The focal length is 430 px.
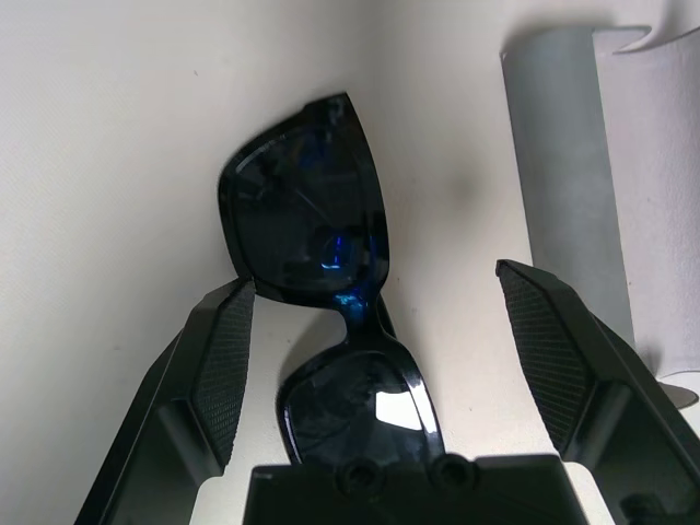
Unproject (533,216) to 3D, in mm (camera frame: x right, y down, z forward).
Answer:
(78, -19, 178)

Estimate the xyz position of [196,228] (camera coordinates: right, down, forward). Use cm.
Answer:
(-5.1, -1.2, 14.7)

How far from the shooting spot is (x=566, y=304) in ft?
0.307

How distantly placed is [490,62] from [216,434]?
169 millimetres

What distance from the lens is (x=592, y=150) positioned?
0.504 ft

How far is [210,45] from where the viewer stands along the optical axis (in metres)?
0.146

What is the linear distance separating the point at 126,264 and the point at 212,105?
6.1 centimetres

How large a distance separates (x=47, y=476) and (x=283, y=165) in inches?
5.02

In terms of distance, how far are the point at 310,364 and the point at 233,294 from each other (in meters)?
0.046

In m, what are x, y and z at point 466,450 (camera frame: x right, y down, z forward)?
(0.050, 0.077, 0.176)

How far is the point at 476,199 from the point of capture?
0.175m

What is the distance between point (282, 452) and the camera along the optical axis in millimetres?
157

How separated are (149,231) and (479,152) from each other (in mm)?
129

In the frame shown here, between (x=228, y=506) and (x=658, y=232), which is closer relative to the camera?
(x=228, y=506)

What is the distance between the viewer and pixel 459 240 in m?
0.173

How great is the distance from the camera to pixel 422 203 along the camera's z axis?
0.168 metres

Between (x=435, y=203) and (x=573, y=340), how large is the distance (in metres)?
0.095

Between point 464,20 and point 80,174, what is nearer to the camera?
point 80,174

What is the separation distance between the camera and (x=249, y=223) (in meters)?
0.149

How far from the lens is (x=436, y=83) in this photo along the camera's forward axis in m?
0.169
